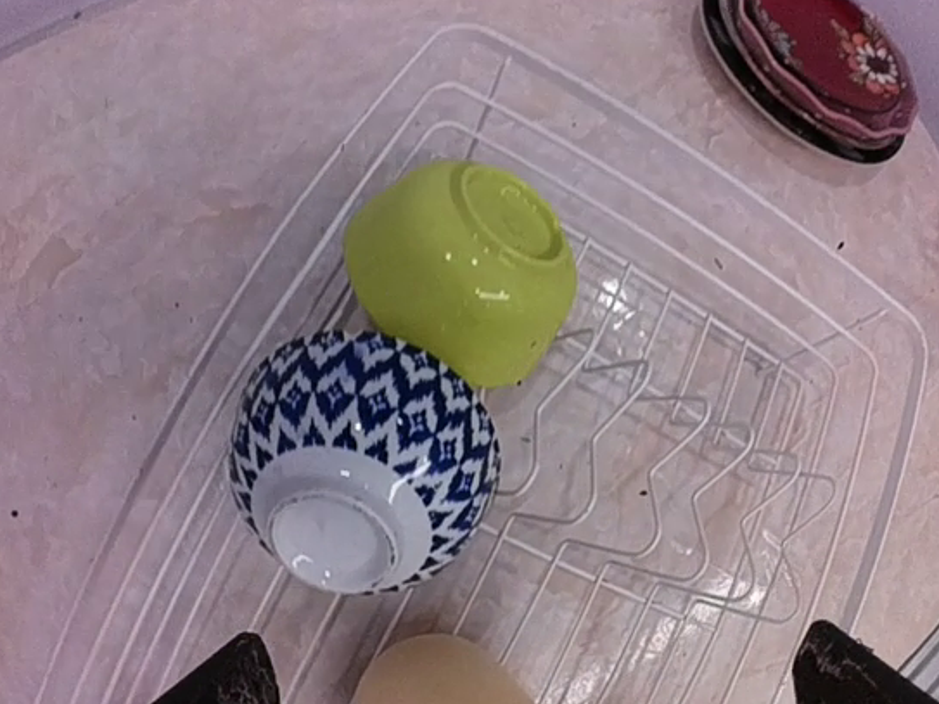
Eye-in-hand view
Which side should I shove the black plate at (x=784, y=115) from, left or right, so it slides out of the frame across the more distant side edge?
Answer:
Right
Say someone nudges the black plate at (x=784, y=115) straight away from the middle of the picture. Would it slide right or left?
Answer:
Right
